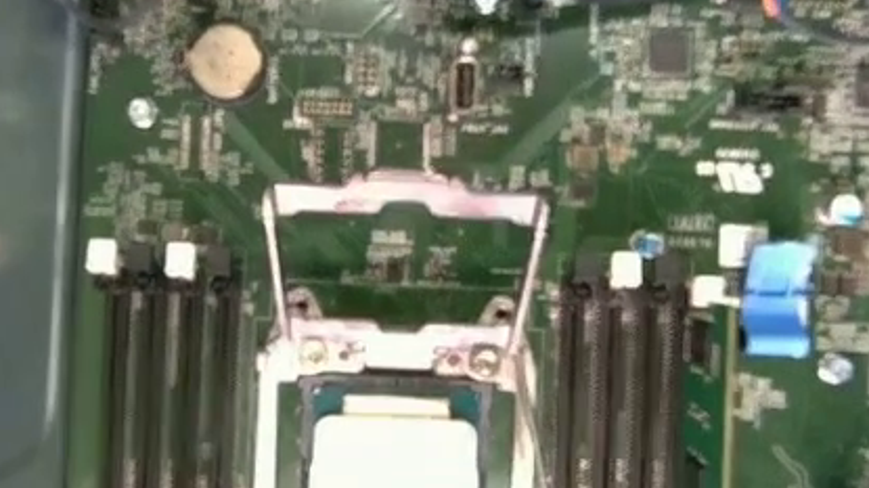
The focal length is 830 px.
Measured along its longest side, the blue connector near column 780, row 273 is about 0.031 meters.
